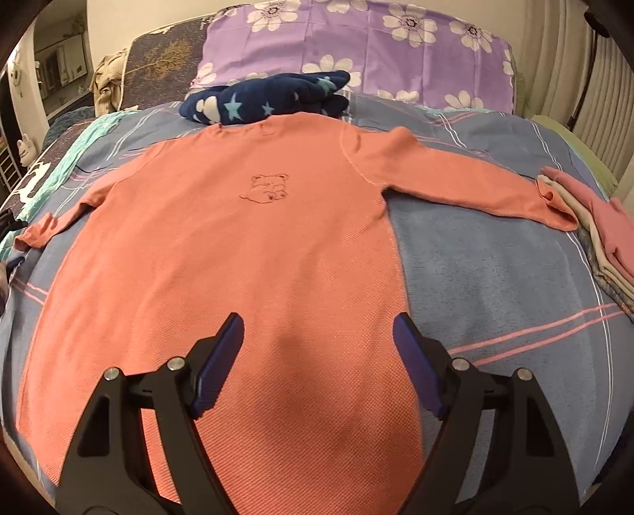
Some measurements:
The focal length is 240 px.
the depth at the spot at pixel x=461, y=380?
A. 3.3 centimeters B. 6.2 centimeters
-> B
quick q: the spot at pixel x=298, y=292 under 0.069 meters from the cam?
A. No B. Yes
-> A
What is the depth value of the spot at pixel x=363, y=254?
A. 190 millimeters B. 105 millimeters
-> A
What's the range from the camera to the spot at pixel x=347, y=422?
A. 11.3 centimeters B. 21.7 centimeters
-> A
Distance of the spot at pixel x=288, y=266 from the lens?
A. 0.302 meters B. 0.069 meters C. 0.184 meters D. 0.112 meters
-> C
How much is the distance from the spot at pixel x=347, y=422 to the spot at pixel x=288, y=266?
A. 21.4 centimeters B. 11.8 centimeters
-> B
